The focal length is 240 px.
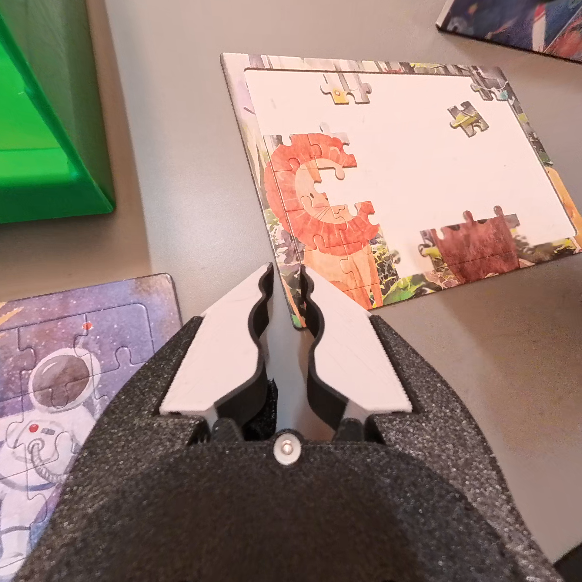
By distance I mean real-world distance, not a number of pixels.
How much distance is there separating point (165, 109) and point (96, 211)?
102 millimetres

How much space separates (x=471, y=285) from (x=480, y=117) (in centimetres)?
18.1

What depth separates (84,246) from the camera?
0.135 m

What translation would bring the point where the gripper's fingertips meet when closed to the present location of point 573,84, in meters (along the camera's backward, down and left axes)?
(-0.141, -0.233, -0.339)

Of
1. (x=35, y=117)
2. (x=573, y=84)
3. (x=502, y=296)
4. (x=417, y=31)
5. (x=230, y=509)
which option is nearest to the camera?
(x=230, y=509)

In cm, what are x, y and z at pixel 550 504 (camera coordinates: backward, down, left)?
(-15.7, 13.7, -16.7)

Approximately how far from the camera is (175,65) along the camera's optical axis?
6.95 inches

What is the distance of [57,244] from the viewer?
0.132 m

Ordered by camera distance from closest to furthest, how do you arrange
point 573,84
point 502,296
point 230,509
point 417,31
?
1. point 230,509
2. point 502,296
3. point 417,31
4. point 573,84

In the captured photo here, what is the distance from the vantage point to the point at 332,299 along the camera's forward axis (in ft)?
0.340

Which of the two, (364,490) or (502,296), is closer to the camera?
(364,490)

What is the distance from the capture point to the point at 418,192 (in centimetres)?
19.8

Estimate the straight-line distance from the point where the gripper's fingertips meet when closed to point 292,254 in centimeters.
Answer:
1.2

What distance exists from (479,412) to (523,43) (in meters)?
0.409

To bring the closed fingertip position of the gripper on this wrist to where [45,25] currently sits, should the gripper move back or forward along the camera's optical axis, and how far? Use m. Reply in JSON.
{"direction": "back", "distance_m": 0.067}

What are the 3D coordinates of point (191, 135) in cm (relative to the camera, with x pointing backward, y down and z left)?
(-16.6, -10.6, 6.7)

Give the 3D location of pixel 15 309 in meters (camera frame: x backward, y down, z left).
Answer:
(-0.118, 0.009, 0.133)

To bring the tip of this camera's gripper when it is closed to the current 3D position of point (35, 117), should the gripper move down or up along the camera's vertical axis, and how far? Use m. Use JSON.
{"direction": "up", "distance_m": 0.088}

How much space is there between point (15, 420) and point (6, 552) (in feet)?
0.159

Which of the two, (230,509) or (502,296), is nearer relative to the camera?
(230,509)

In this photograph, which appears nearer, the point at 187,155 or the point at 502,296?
the point at 187,155

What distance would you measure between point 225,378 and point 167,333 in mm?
75

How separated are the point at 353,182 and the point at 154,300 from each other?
0.160 m

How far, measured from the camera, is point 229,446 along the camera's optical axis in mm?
52

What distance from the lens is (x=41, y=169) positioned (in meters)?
0.091

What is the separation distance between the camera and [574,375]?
0.612ft

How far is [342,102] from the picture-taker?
20.3 centimetres
